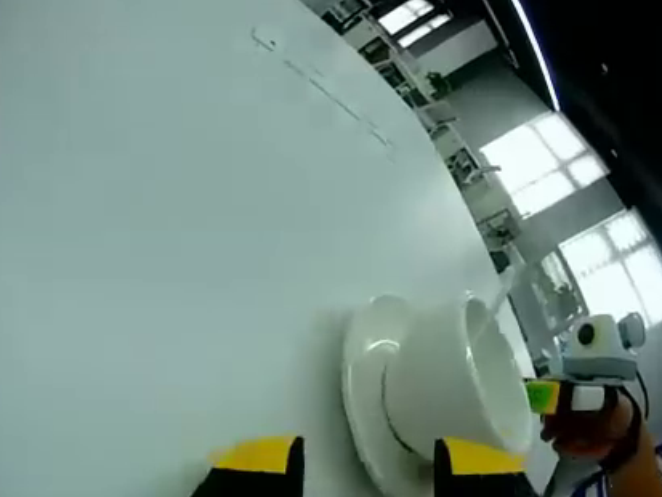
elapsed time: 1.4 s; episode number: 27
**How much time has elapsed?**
1.4 s

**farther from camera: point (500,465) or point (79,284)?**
Point (79,284)

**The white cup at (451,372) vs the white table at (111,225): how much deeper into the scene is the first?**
1 inch

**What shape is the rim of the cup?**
Round

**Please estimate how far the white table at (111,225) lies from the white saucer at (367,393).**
6 inches

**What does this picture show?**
A white cup on a saucer sits on a pale tabletop in front of a gripper with yellow-tipped fingers, with a room and bright windows behind.

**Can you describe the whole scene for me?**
A tilted view looks across a large, pale, mostly empty tabletop with a white cup and saucer near the gripper's yellow and black fingertips. At the right, someone's hand is near another device with a camera-like part on top. Behind it, the room has bright windows, cluttered furniture and a dark ceiling with a strip of light.

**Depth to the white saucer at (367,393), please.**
7 inches

